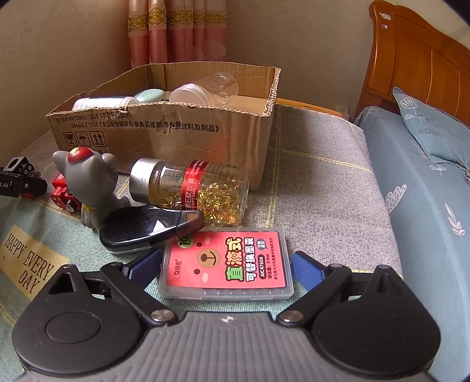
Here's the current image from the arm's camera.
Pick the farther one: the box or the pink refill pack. The box
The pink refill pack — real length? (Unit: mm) 80 mm
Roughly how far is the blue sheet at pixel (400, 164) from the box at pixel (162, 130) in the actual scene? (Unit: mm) 712 mm
